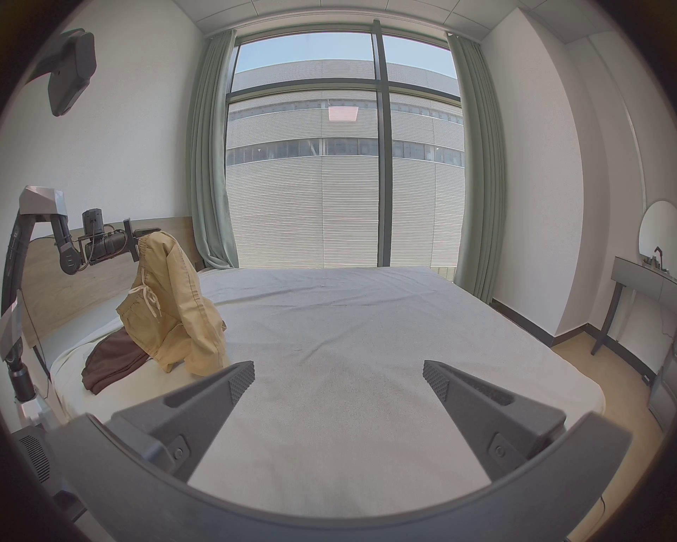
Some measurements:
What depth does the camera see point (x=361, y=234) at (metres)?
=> 1.59 metres
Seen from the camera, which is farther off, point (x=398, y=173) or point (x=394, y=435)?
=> point (x=398, y=173)
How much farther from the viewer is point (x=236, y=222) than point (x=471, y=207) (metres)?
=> 0.20 metres
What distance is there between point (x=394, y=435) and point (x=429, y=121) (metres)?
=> 2.07 metres
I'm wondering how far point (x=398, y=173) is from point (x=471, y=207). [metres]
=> 0.69 metres
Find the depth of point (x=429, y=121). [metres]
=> 1.26 metres
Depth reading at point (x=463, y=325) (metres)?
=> 0.61 metres
